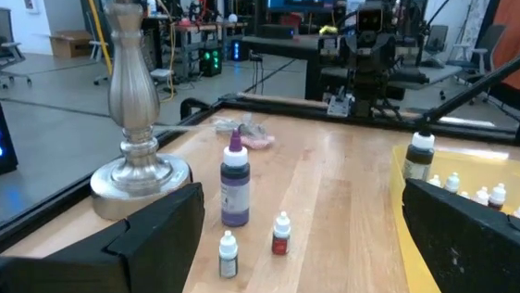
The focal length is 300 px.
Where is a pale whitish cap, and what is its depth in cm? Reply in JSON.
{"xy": [484, 194], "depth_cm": 39.4}
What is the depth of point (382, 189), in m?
0.460
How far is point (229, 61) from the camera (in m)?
5.323
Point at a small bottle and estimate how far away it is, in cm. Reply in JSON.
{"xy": [229, 247], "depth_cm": 28.2}
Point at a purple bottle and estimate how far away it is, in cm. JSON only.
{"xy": [235, 169], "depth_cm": 33.3}
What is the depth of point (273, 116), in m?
0.755
